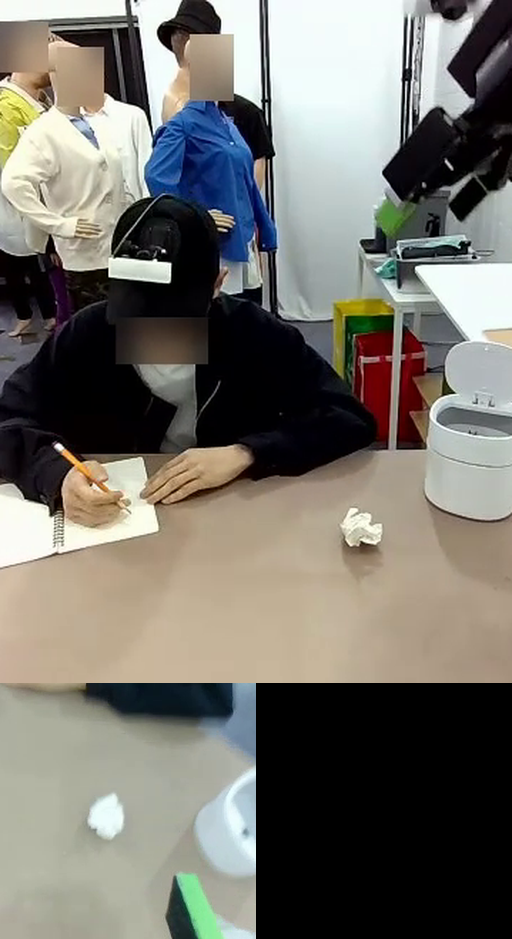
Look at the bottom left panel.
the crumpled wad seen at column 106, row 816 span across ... 2.1 in
